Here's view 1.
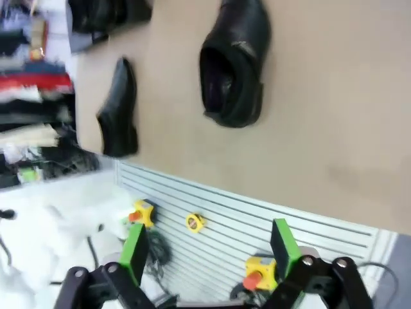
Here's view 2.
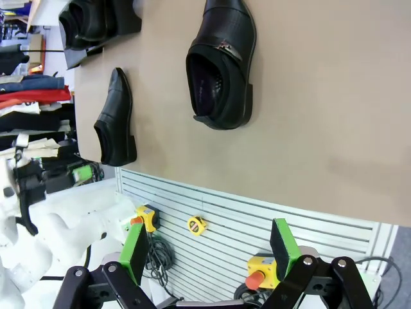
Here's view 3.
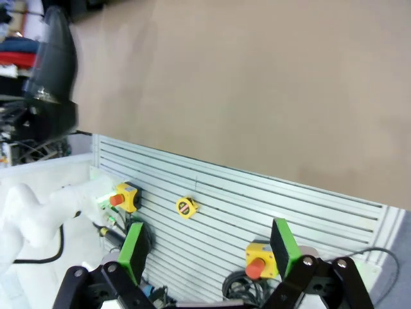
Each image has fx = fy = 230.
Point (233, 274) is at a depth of 603 mm.
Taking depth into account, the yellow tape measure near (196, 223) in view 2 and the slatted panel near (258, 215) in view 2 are 211 mm apart.
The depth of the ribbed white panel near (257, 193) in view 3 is 551 mm.
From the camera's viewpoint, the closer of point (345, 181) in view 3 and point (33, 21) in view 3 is point (345, 181) in view 3.
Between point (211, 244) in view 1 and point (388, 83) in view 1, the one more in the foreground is point (388, 83) in view 1.
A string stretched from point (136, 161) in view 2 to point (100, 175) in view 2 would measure 2818 mm.
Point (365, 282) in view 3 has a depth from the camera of 406 mm.
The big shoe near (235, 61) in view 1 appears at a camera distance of 307 mm.
